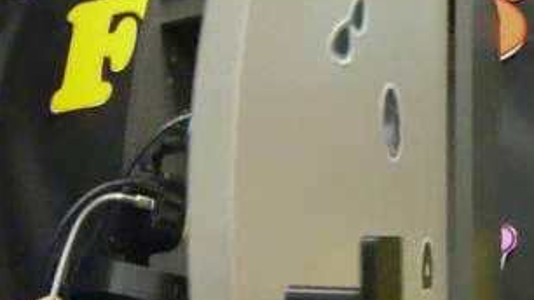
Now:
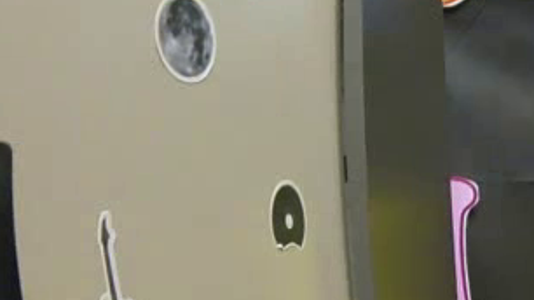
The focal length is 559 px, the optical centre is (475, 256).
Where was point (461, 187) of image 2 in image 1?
[506, 233]
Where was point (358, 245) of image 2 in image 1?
[460, 288]
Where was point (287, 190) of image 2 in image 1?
[427, 246]
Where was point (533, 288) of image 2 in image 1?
out of view
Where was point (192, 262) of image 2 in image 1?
out of view
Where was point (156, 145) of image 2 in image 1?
[380, 215]
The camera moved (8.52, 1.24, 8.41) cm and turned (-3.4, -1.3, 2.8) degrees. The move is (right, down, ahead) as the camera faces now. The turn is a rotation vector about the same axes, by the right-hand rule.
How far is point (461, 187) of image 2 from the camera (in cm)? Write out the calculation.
In image 1: (506, 233)
Lens distortion: too large to triangulate
Depth by eye ≈ 92.0 cm
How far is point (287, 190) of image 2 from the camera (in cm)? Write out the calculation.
In image 1: (427, 246)
Lens distortion: too large to triangulate
Depth by eye ≈ 31.4 cm
